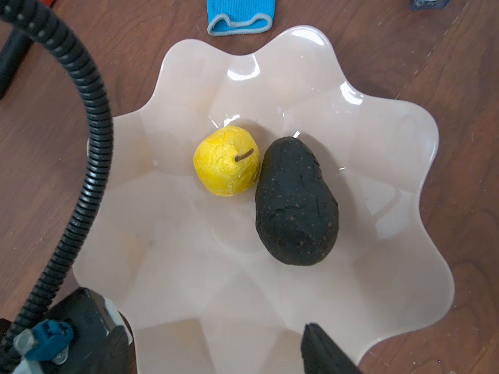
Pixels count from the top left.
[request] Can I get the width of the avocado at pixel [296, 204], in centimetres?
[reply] 5.5 cm
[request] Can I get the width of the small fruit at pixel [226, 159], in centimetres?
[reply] 5.2 cm
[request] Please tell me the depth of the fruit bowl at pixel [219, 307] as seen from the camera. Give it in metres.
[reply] 0.202 m
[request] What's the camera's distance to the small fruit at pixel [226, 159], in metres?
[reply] 0.191 m
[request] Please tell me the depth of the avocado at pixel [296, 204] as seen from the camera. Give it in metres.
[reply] 0.168 m
